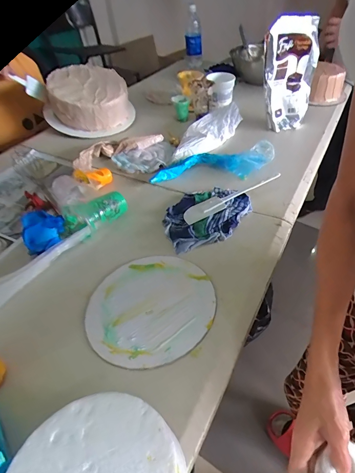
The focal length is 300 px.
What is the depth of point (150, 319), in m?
0.46
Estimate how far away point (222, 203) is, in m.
0.59
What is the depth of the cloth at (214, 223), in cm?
58.4
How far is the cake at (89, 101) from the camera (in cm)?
84.5
